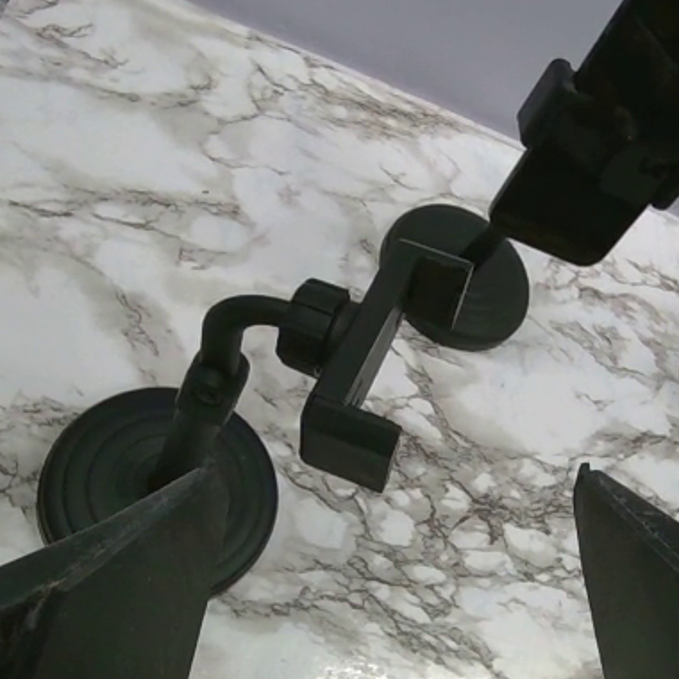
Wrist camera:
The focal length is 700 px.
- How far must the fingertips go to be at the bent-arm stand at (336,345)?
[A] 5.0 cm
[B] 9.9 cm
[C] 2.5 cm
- [A]
